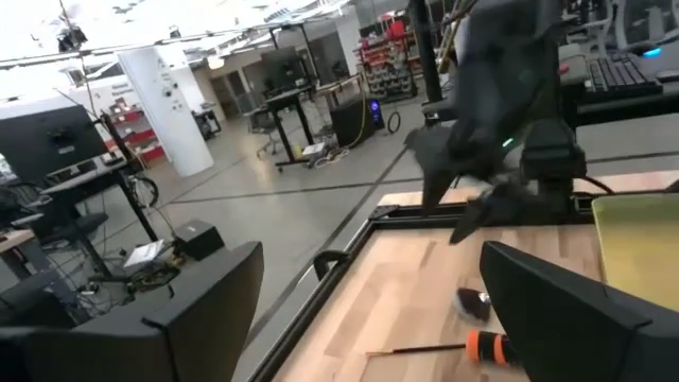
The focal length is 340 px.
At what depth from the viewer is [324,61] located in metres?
5.54

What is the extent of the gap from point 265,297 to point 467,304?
6.400ft

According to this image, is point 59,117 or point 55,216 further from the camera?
point 55,216

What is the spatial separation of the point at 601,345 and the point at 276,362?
0.52 metres

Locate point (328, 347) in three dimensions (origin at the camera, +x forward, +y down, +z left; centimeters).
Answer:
(51.3, 22.9, 2.1)

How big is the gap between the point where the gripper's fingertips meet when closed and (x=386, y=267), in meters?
0.56

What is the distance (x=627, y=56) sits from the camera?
1.11m

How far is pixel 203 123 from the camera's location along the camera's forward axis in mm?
5876

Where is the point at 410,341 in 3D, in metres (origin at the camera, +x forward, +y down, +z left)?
(0.477, 0.205, -0.094)

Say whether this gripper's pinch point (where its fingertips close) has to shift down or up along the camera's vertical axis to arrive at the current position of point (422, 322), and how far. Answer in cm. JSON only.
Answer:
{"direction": "down", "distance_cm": 16.8}

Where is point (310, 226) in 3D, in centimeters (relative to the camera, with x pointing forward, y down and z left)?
(297.3, 27.8, 27.8)

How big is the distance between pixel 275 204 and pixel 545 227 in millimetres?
3290

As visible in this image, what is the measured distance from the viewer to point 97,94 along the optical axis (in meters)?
4.83

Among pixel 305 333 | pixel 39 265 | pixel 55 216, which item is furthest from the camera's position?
pixel 55 216

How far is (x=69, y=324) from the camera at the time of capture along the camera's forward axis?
7.101 ft

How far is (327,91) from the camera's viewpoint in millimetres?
5145

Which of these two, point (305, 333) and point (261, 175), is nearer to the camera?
point (305, 333)

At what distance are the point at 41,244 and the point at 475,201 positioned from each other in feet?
11.86

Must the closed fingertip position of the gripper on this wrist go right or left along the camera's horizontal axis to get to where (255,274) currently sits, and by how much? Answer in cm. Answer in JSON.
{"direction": "left", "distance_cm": 3.6}

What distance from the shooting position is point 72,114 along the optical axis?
2697 millimetres

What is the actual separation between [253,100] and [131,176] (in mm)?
3029

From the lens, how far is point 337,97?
5.35 meters

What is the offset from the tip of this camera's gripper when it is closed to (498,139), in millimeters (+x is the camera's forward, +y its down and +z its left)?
(198, -68, -130)

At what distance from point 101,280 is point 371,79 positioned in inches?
182.53

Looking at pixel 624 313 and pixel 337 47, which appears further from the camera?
pixel 337 47

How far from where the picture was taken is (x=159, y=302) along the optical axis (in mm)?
66

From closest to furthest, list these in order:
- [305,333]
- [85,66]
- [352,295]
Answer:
[305,333]
[352,295]
[85,66]
